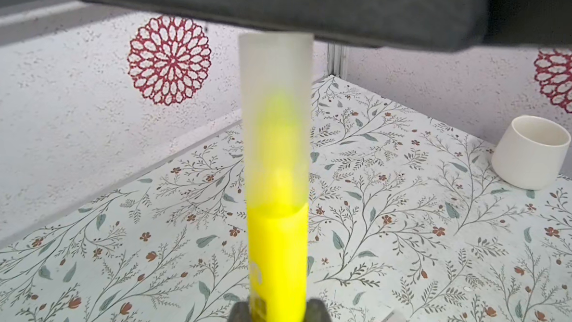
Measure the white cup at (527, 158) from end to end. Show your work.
Physical size ≈ 11.6 cm
Edges: (517, 186), (542, 118)
Apparent size = √((542 - 517)² + (186 - 118)²) = 72 px
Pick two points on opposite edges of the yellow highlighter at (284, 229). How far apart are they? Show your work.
Physical size ≈ 1.5 cm
Edges: (247, 229), (307, 229)
Apparent size = 307 - 247 = 60 px
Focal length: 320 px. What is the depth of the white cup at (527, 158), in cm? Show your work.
Distance from the camera = focal length × physical size / apparent size = 320 × 11.6 / 72 = 51.6 cm
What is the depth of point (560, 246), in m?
0.46
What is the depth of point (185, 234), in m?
0.51
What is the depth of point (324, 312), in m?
0.09
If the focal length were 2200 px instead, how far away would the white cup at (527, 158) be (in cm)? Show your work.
Distance from the camera = focal length × physical size / apparent size = 2200 × 11.6 / 72 = 354.4 cm
